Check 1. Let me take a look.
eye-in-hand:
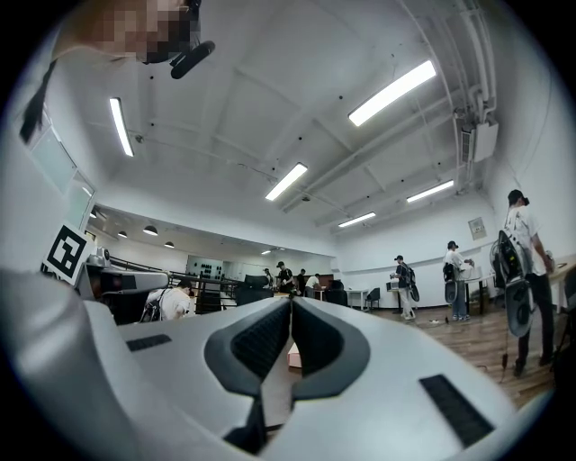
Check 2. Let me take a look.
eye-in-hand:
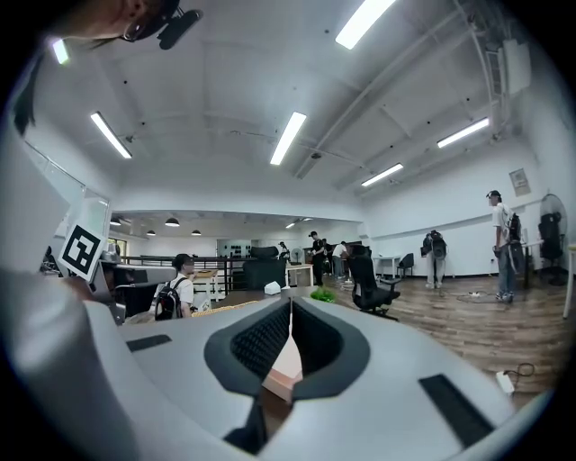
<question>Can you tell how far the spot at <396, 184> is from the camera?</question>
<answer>~3.60 m.</answer>
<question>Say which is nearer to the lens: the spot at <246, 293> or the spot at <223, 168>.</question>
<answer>The spot at <246, 293>.</answer>
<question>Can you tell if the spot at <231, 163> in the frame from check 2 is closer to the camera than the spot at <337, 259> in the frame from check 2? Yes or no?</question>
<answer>Yes.</answer>
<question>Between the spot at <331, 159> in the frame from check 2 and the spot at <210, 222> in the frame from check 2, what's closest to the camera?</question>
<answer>The spot at <331, 159> in the frame from check 2.</answer>
